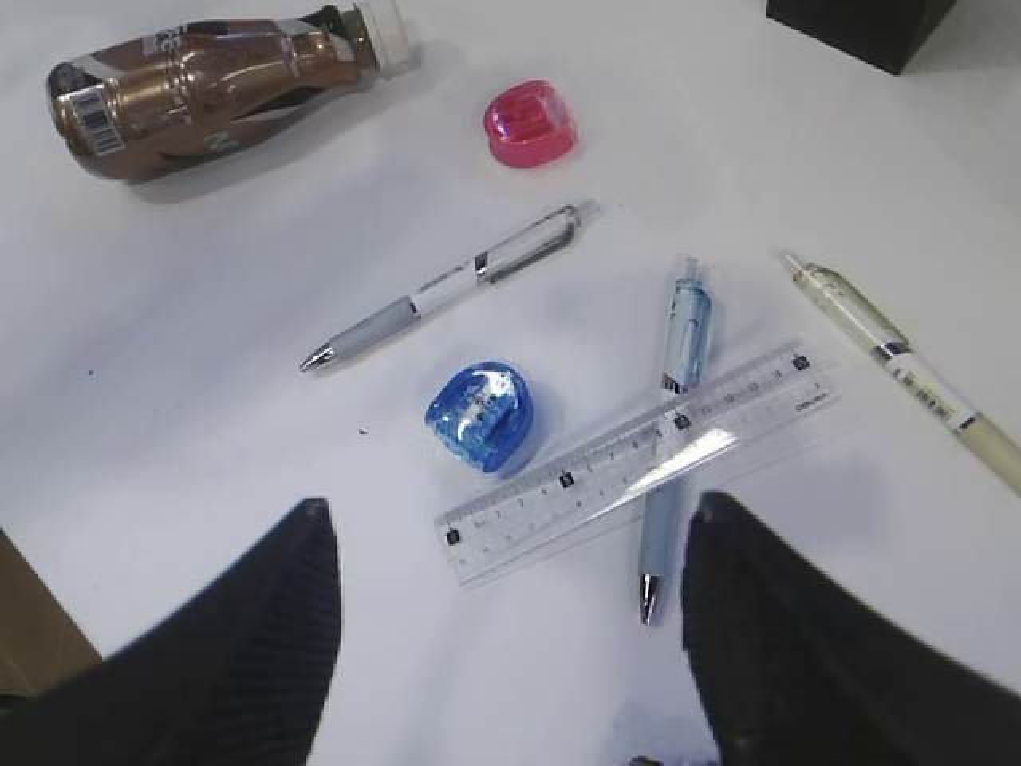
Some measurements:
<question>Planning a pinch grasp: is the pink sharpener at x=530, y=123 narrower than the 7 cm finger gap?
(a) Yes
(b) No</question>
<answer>(a)</answer>
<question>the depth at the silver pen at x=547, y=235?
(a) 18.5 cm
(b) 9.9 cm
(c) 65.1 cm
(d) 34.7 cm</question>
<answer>(d)</answer>
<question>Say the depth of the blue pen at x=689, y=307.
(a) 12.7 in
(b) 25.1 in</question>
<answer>(a)</answer>
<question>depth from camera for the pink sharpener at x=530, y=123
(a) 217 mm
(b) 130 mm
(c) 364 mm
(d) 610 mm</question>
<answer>(c)</answer>
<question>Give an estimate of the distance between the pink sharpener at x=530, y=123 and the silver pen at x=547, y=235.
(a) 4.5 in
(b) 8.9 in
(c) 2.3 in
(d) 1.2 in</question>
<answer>(c)</answer>
